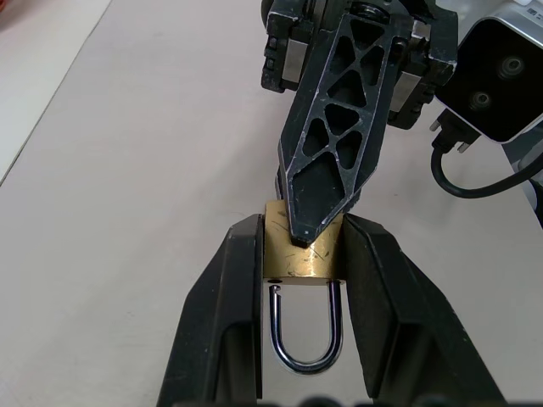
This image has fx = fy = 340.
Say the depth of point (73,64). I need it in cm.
About 32.4 cm
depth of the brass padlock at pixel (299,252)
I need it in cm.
About 8.6 cm
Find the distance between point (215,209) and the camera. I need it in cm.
About 23.0 cm
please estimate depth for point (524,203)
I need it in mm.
About 237 mm
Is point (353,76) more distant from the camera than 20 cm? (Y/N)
N
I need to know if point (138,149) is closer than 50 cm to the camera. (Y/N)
Y
